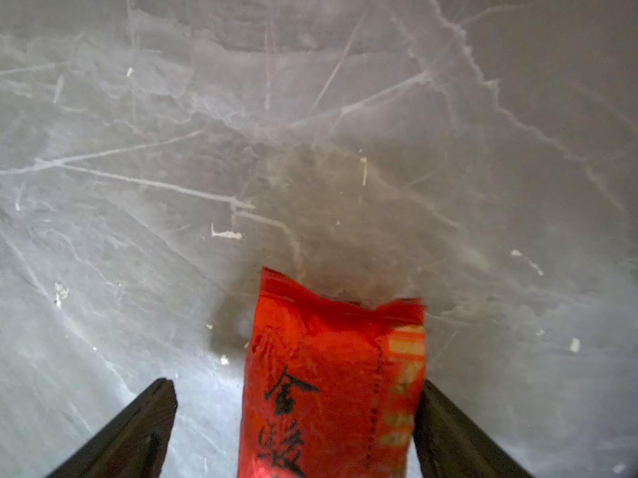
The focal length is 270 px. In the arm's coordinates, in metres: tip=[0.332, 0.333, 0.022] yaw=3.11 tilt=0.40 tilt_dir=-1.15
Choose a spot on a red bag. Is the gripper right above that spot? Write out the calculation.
Red bag: at (335, 357)
Spot straight below the gripper: (288, 393)
Offset right in the picture ≈ 0.016 m
Offset up in the picture ≈ 0.019 m
Picture right, in the arm's axes = (cos(yaw), sin(yaw)) = (cos(3.11), sin(3.11)) = (-1.000, 0.032)
Picture up, in the arm's axes = (-sin(yaw), cos(yaw)) = (-0.032, -1.000)
Move = offset right · picture right + offset up · picture up = 0.016 · (-1.000, 0.032) + 0.019 · (-0.032, -1.000) = (-0.017, -0.018) m
Goal = tip + move = (0.332, 0.333) + (-0.017, -0.018) = (0.315, 0.315) m
Distance to move = √((-0.017)² + (-0.018)²) = 0.025 m
Lined up (within 0.02 m)? 0.025 ≥ 0.02, so no
